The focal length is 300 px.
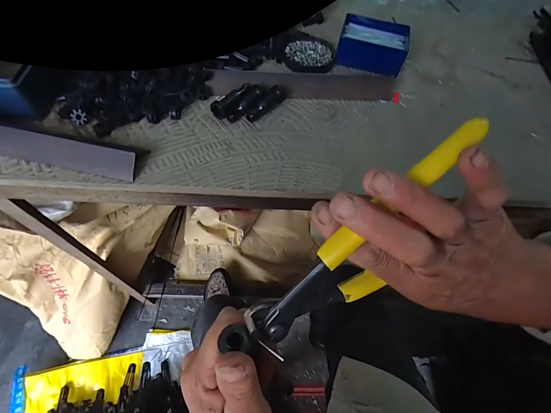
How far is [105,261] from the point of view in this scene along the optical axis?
767 millimetres

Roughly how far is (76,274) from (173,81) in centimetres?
61.9

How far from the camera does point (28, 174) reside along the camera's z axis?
1.175ft

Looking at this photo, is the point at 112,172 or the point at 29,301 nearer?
the point at 112,172

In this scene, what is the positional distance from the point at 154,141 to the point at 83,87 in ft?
0.41

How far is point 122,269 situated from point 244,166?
65.1cm

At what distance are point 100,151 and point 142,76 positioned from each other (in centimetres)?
14.9

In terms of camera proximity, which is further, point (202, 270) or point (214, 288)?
point (202, 270)

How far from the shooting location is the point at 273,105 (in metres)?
0.44

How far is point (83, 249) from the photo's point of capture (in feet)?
2.14

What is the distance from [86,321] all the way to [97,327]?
50 millimetres

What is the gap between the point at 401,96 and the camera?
480 millimetres

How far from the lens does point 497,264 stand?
17.1 centimetres

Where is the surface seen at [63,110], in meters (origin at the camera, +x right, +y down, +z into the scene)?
(-0.283, -0.128, 0.400)

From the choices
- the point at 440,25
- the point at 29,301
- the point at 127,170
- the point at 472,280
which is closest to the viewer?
the point at 472,280

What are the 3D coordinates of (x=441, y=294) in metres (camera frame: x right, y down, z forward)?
(0.097, 0.051, 0.175)

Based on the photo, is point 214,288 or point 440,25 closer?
point 440,25

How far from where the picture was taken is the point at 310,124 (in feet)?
1.43

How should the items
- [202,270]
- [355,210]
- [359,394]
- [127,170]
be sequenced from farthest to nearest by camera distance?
[202,270] → [359,394] → [127,170] → [355,210]

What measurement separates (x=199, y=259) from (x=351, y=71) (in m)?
0.77

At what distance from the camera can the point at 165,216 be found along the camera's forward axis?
0.82 m

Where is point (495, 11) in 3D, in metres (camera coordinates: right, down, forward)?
(0.481, -0.428, 0.657)

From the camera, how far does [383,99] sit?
0.48 m
